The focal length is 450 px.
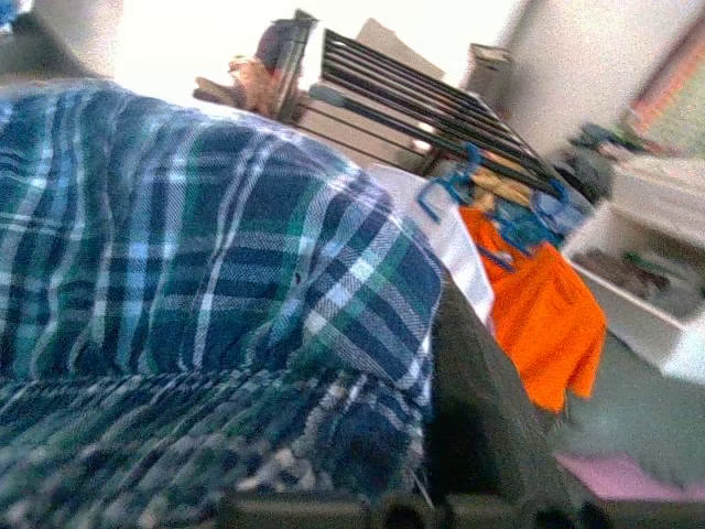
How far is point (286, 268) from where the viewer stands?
7.7 cm

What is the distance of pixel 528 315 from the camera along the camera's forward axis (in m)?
0.729

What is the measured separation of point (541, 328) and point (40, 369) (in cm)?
73.4

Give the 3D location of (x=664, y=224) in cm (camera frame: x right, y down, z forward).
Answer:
(68.7, -7.4, 98.7)

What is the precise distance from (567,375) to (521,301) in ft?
0.448

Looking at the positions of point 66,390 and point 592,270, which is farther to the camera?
point 592,270

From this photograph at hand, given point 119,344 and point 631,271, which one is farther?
point 631,271

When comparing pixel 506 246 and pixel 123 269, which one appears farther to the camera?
pixel 506 246

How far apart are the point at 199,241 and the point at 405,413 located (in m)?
0.047

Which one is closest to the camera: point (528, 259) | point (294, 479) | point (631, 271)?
point (294, 479)

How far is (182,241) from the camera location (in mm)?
83

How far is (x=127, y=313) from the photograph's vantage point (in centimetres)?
8.3

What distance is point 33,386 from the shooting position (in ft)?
0.273

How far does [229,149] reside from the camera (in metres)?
0.085

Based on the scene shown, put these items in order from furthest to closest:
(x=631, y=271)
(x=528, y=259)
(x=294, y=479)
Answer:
(x=631, y=271), (x=528, y=259), (x=294, y=479)

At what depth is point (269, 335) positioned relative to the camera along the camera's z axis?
7.4 cm

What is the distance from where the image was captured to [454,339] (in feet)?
0.220

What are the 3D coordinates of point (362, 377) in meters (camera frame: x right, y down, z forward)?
(0.002, 0.018, 0.067)

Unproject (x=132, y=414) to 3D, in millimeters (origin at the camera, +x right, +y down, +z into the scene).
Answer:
(-36, 26, 75)

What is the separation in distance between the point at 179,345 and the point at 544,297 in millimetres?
728

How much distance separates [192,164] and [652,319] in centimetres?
108.3

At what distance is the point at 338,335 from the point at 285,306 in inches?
0.43

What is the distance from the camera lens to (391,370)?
0.066 meters
